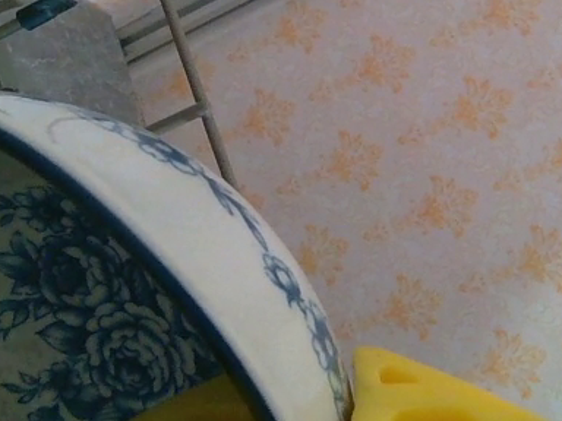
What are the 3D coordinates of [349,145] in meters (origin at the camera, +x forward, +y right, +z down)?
(0.528, 0.064, -0.061)

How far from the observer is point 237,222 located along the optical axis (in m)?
0.076

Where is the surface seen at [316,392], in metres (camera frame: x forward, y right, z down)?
(0.065, 0.004, 0.020)

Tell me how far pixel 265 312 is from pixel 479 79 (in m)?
0.477

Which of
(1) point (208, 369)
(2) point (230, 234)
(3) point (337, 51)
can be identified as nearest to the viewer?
(2) point (230, 234)

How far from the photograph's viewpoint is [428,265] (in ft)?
1.650

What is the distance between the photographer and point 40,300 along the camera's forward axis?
122mm

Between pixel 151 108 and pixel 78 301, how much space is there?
498 mm

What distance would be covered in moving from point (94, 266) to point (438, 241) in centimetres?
42.3

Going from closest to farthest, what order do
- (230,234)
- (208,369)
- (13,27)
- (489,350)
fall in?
1. (230,234)
2. (208,369)
3. (13,27)
4. (489,350)

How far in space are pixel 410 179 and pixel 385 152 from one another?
3.3 centimetres

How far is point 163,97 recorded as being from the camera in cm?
59.1

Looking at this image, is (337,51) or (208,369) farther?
(337,51)

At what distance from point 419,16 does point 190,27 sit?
0.222m

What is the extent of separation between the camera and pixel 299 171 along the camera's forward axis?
0.544 m

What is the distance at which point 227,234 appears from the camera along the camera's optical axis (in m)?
0.071

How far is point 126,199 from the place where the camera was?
0.198ft

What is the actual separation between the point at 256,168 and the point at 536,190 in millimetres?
257

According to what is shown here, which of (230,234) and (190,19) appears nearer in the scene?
(230,234)

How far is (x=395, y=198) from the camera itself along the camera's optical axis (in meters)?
0.513

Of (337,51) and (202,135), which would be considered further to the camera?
(202,135)

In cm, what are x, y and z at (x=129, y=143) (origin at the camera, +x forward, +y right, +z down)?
(7.4, -1.9, -0.9)

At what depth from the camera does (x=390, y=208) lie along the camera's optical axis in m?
0.515
